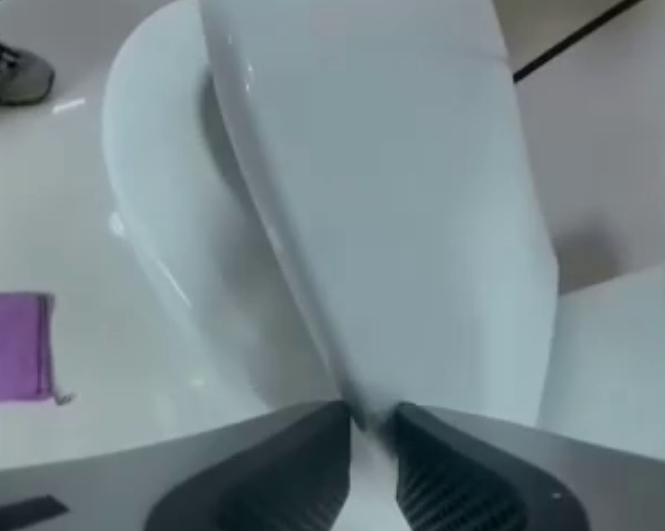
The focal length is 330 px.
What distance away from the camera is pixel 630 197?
0.662 metres

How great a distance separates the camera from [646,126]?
1.962 ft

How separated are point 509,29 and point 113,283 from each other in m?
1.234

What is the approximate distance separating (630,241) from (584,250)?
0.130m

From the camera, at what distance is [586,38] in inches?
25.95

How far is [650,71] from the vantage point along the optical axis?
55.4cm

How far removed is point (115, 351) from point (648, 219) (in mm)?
1174

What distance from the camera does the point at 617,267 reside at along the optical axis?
714 mm

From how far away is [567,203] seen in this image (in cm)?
80.0

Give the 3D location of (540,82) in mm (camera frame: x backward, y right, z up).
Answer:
(-792, 612, 544)

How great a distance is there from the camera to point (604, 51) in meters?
0.633

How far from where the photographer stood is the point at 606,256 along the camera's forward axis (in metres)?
0.735

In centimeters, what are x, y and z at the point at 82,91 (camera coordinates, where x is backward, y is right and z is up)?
(-50.5, -47.5, 31.2)

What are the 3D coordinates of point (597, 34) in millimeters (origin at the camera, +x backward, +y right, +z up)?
(-632, 729, 644)

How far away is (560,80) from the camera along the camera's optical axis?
746 mm
